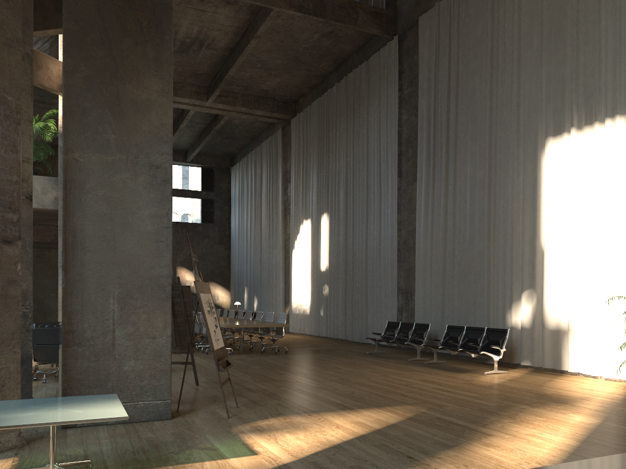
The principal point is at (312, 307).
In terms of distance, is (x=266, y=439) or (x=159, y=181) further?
(x=159, y=181)

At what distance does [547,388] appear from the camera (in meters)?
8.33

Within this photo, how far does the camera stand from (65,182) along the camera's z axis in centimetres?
544

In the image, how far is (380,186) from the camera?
15586 millimetres

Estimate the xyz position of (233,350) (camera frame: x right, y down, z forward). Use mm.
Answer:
(-2089, 1156, 14175)

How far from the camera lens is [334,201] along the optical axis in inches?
716

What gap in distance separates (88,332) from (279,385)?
11.4ft

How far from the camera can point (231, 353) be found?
13.5m

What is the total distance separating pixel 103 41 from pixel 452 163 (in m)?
8.90

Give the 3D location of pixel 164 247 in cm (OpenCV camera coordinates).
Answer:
(-162, -65, 585)

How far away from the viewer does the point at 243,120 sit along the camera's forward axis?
23907mm

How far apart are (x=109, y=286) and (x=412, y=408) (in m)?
3.80

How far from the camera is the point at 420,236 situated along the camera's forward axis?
1380 centimetres

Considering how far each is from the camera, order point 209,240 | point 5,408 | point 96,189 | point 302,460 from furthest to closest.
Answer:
point 209,240 > point 96,189 > point 302,460 > point 5,408

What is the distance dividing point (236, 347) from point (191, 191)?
1681cm

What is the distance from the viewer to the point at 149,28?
576 centimetres

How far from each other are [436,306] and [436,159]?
3628 mm

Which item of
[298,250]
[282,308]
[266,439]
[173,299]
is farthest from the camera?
[282,308]

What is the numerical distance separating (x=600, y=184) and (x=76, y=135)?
8.22 m

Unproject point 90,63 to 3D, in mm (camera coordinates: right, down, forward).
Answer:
(-2291, -2509, 5523)

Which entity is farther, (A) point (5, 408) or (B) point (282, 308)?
(B) point (282, 308)

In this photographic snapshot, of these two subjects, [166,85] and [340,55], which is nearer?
[166,85]

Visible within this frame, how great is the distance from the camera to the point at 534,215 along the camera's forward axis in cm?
1042
